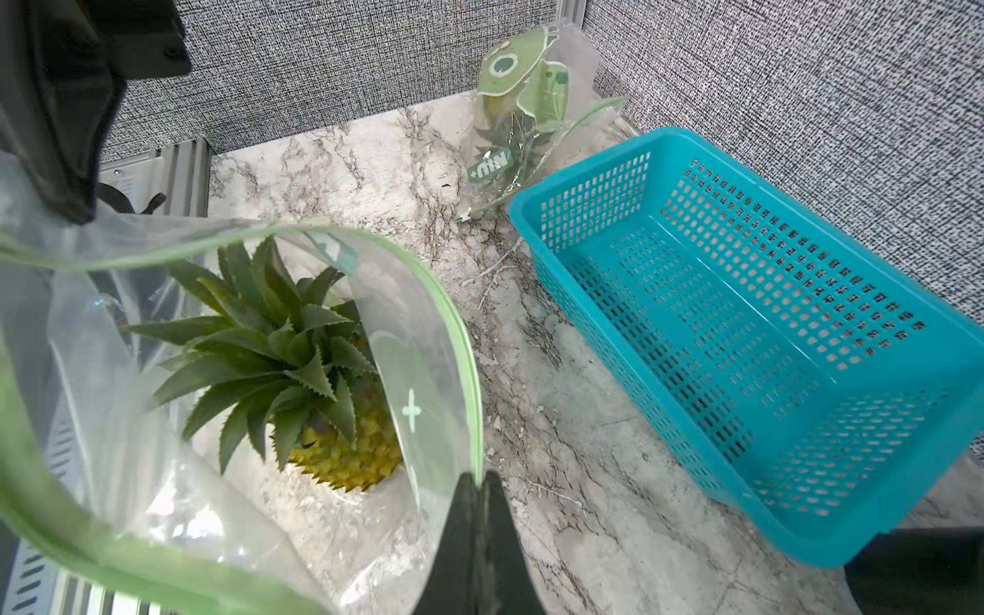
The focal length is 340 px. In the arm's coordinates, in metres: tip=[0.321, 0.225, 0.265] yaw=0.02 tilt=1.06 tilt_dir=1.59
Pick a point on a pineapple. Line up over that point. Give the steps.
Pineapple: at (278, 355)
Where the gripper would land: (481, 533)
Offset right in the image: about -0.097 m
Offset up in the image: about 0.059 m
Image right, in the arm's axes = (cos(yaw), sin(yaw)) = (cos(0.02), sin(0.02)) = (1.000, 0.020)
Image up, in the arm's axes = (-sin(yaw), cos(yaw)) = (-0.020, 1.000)
Move = offset right * image right + offset up * image up = -0.097 * (1.000, 0.020) + 0.059 * (-0.020, 1.000) = (-0.098, 0.057) m
Target = tip + move = (0.321, 0.225) + (-0.098, 0.057) = (0.223, 0.282) m
Length of the move = sqrt((-0.098)^2 + 0.057^2) = 0.113 m
Lined up before the move (within 0.02 m)? 0.113 >= 0.02, so no
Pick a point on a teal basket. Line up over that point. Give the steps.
Teal basket: at (797, 368)
Where the gripper would land: (481, 533)
Offset right in the image: about 0.343 m
Offset up in the image: about 0.143 m
Image right, in the arm's axes = (cos(yaw), sin(yaw)) = (cos(0.02), sin(0.02)) = (1.000, 0.020)
Image up, in the arm's axes = (-sin(yaw), cos(yaw)) = (-0.020, 1.000)
Move = offset right * image right + offset up * image up = 0.343 * (1.000, 0.020) + 0.143 * (-0.020, 1.000) = (0.340, 0.150) m
Target = tip + move = (0.321, 0.225) + (0.340, 0.150) = (0.661, 0.375) m
Length of the move = sqrt(0.340^2 + 0.150^2) = 0.372 m
Lined up before the move (within 0.02 m)? 0.372 >= 0.02, so no
